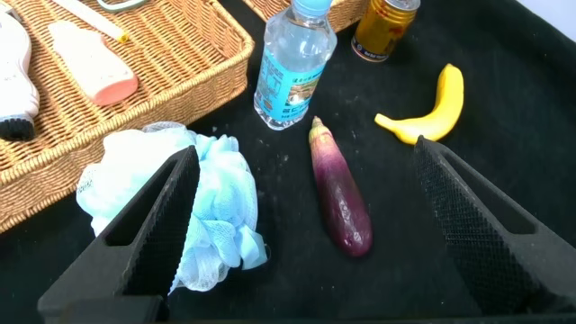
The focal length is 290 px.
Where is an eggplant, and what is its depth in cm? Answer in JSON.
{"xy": [342, 198], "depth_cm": 29.6}
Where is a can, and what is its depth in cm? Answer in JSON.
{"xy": [382, 32], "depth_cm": 40.9}
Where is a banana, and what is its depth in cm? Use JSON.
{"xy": [448, 104], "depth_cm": 39.7}
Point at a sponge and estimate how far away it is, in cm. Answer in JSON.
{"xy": [216, 216], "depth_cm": 21.1}
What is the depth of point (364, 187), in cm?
34.5
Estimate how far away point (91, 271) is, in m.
0.072
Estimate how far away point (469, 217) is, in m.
0.087
